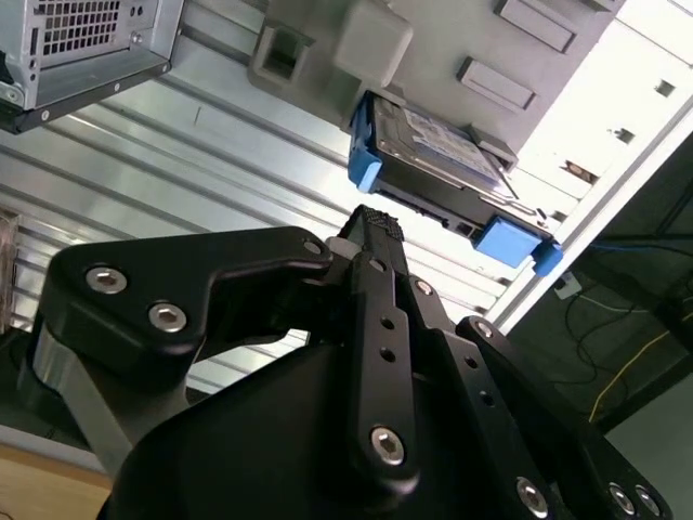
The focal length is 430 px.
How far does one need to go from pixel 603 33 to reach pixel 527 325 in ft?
4.378

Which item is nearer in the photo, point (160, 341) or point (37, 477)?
point (160, 341)

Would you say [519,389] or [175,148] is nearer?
[519,389]

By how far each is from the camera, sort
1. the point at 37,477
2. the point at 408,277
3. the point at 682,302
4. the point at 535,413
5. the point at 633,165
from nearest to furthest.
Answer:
the point at 535,413 → the point at 408,277 → the point at 633,165 → the point at 37,477 → the point at 682,302

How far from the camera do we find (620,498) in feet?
0.259

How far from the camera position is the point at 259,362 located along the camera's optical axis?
0.494 m

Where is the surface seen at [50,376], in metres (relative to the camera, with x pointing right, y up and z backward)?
(-0.051, -0.020, -0.073)

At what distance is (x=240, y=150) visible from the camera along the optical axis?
14.26 inches

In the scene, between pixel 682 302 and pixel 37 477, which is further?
pixel 682 302

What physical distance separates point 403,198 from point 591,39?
0.691 ft

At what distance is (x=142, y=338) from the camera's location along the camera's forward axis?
0.213 ft

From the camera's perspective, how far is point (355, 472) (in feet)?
0.193

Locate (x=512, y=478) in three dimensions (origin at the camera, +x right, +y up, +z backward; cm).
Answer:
(2.7, -3.5, -6.7)

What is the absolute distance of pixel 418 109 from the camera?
1.076 feet

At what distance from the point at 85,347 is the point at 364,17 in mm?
165

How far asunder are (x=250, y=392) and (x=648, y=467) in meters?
2.030

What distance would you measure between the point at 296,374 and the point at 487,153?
269 millimetres

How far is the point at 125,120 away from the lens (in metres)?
0.352

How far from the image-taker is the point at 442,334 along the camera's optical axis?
100 mm

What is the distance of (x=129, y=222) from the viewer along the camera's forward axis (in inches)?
15.93

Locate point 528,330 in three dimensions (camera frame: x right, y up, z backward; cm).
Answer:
(64.7, -25.6, -150.2)

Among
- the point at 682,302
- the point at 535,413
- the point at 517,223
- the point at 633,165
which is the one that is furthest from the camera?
the point at 682,302

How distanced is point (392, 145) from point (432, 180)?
0.026 meters
